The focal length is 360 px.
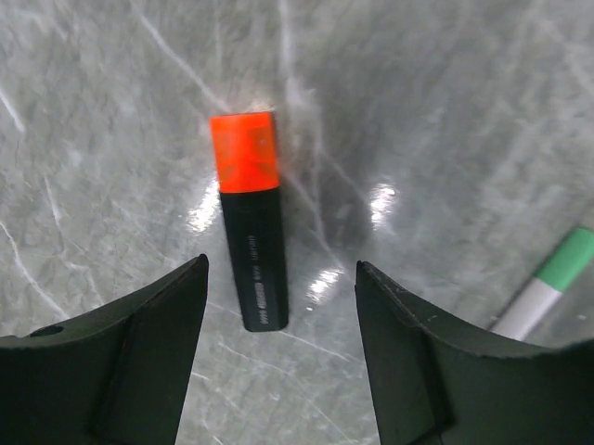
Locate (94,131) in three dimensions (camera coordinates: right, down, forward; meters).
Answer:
(-0.094, -0.044, 0.168)

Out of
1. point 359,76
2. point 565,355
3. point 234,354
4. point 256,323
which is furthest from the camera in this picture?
point 234,354

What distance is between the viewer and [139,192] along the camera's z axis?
0.576 feet

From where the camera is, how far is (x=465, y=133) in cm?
16.2

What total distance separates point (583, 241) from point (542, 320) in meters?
0.046

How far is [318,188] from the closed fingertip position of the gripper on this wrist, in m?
0.045

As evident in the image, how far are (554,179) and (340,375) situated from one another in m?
0.146

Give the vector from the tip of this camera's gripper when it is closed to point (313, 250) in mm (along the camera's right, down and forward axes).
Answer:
(15, -5, 31)

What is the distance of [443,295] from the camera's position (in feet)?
0.606

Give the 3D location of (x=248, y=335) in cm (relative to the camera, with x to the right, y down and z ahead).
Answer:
(-2.6, 6.0, 19.6)

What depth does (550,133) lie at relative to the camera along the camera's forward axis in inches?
6.30

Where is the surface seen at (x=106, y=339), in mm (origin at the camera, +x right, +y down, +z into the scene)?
(-37, 23, 71)

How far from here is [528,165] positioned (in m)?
0.164

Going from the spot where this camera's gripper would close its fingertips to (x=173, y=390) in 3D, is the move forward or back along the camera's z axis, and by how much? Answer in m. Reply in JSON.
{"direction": "back", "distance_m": 0.040}

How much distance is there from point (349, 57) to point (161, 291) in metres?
0.121

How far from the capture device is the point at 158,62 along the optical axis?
158 millimetres

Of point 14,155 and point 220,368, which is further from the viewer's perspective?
point 220,368

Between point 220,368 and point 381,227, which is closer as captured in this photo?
point 381,227

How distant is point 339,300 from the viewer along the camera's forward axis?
188 mm

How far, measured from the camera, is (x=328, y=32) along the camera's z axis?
15.2cm

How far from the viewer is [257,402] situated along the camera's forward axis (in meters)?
0.209

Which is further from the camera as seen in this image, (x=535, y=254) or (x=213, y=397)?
(x=213, y=397)

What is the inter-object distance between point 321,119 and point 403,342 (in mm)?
109

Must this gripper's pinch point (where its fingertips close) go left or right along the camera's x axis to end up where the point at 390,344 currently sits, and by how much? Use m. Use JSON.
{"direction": "right", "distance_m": 0.031}

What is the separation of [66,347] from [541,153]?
0.189 m

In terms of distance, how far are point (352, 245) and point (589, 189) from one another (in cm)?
11.2

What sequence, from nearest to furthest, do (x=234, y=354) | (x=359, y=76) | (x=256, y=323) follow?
(x=359, y=76) < (x=256, y=323) < (x=234, y=354)
